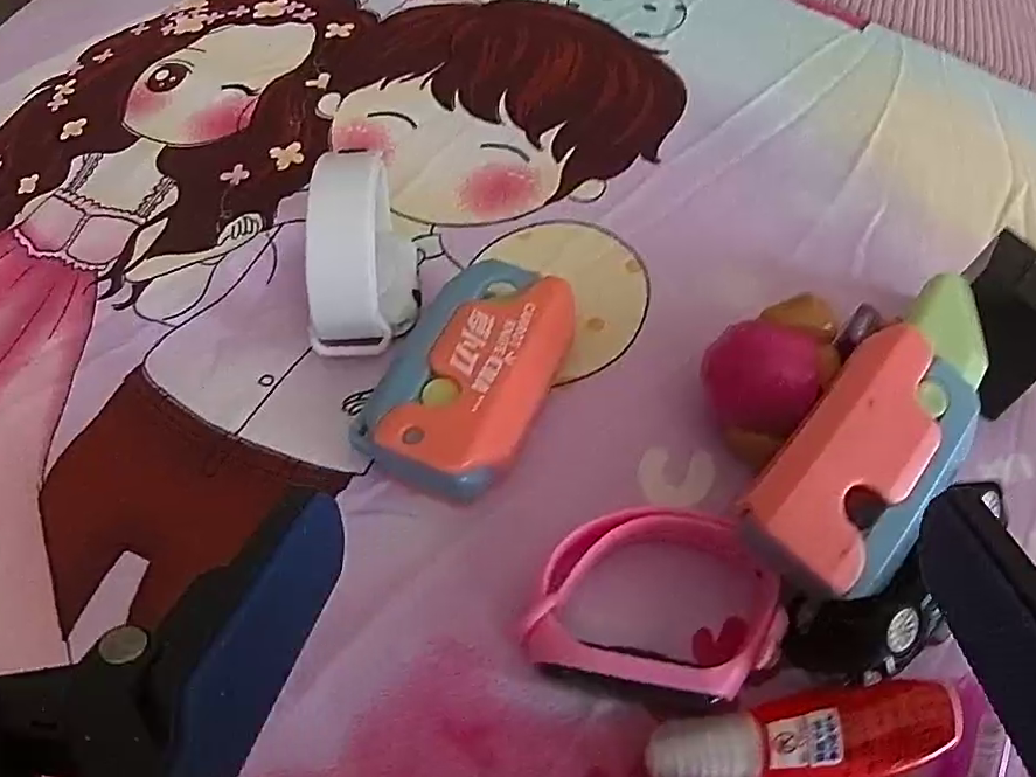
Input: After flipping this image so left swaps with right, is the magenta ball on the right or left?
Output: Left
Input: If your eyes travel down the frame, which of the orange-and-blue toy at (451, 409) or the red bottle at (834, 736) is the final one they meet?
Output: The red bottle
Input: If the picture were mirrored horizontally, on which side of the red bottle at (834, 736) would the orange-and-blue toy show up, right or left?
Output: Right
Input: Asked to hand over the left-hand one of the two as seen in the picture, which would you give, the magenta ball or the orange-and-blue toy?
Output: The orange-and-blue toy
